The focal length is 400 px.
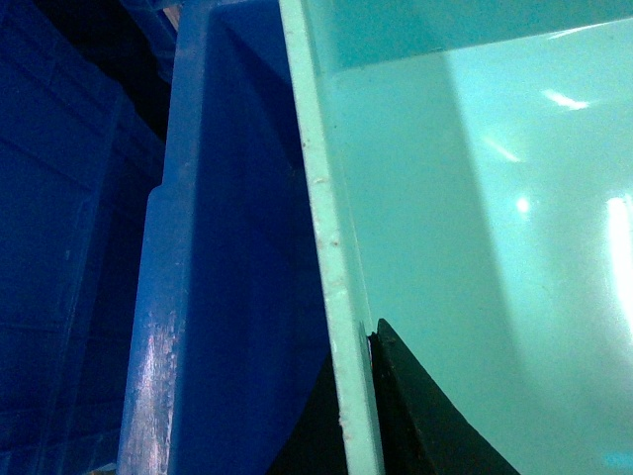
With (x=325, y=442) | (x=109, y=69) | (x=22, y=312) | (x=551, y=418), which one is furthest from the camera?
(x=109, y=69)

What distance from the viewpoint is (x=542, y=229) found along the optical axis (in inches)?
6.17

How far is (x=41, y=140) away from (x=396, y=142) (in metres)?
0.319

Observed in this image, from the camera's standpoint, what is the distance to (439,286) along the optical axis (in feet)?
0.512

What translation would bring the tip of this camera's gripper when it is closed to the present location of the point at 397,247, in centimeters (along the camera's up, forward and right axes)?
(2.2, 6.2, 2.0)

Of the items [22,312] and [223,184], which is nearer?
[223,184]

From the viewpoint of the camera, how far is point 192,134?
7.02 inches

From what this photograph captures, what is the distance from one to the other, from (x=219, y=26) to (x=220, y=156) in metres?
0.072

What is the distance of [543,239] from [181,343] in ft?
0.475

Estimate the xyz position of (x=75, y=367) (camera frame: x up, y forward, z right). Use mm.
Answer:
(-109, 357, -224)

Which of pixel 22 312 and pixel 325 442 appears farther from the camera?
pixel 22 312

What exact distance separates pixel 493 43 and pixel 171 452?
20.3 cm

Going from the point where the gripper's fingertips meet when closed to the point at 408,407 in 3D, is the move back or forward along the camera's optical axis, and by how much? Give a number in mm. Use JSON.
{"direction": "back", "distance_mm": 30}

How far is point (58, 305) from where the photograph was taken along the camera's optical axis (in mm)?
346

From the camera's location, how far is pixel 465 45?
0.551 ft

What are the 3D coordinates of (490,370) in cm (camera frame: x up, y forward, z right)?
(-4.6, 14.9, 6.1)

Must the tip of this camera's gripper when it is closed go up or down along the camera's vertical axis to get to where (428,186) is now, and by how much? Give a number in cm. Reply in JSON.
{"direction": "up", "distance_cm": 4.7}

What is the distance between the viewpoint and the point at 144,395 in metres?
0.145

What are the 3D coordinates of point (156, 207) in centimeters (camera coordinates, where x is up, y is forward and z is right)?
(1.7, 17.0, -7.2)

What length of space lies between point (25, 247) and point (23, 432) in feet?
0.471

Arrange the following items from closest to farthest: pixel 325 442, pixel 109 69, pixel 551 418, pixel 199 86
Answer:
pixel 325 442, pixel 551 418, pixel 199 86, pixel 109 69

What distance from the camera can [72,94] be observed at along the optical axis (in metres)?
0.368

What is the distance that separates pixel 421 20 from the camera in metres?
0.160

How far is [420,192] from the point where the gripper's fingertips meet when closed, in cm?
8.2

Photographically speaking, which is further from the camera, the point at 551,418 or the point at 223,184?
the point at 223,184

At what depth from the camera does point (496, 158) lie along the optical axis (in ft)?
0.531

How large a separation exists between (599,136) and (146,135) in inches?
17.85
